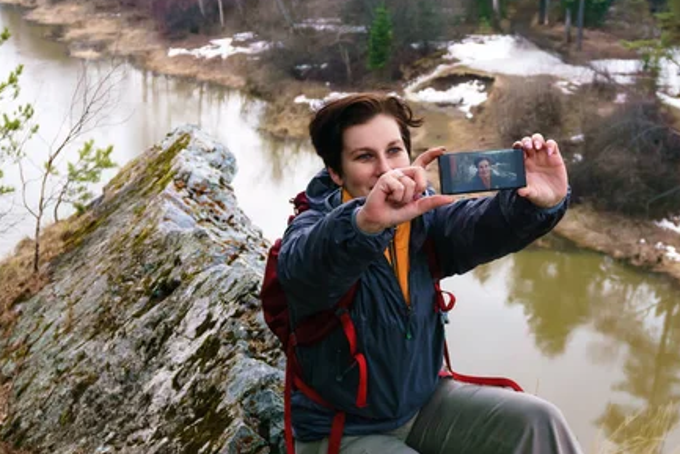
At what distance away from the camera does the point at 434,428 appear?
2.39 m

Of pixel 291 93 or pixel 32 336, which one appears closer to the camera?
pixel 32 336

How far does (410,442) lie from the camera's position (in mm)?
2418

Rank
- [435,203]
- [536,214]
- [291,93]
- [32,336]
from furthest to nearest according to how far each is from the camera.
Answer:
[291,93]
[32,336]
[536,214]
[435,203]

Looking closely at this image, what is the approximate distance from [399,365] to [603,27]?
88.3ft

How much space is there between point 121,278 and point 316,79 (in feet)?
69.8

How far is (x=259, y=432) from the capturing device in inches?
106

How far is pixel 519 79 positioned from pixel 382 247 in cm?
2112

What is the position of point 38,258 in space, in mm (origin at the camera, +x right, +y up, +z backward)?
(-2495, -261, -6283)

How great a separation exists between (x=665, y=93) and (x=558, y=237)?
23.5 feet

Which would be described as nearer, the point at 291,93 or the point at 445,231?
the point at 445,231

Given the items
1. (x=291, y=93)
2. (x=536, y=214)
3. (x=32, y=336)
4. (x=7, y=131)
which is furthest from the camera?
(x=291, y=93)

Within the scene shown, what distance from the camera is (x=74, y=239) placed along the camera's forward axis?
6.08 m

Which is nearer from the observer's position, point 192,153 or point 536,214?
point 536,214

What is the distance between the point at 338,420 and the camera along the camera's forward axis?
2305mm

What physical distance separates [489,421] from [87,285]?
317 centimetres

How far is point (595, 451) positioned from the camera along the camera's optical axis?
5.26m

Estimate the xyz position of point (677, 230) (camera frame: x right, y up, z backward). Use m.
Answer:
(7.53, -0.07, -16.16)

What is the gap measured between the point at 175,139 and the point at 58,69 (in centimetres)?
1884

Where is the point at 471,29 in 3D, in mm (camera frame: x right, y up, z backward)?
(4997, 7488, -27816)

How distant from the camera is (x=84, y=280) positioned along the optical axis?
484cm

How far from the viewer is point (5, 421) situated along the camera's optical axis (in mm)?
4005

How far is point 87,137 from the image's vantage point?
17074 millimetres
